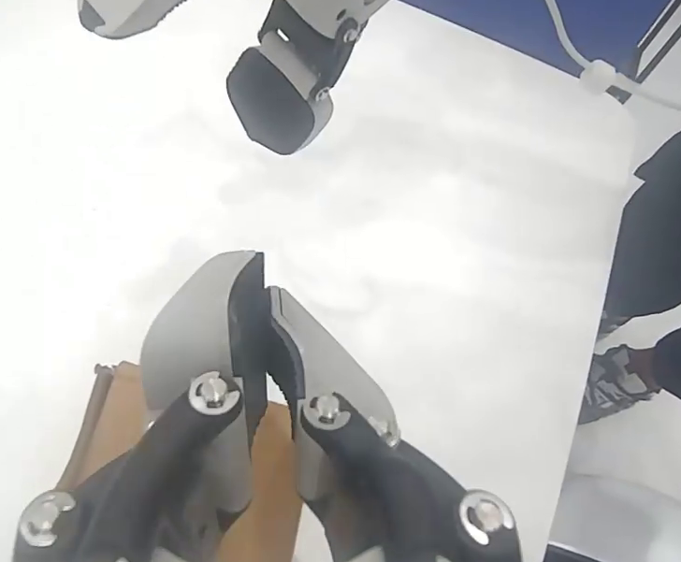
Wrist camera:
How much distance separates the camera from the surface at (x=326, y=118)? I'd say 23.7 centimetres.
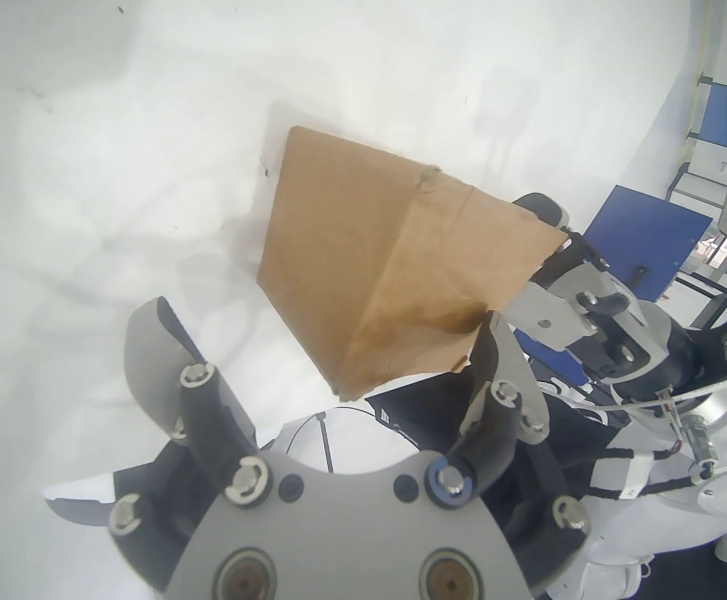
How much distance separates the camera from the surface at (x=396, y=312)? I'd say 9.4 centimetres.
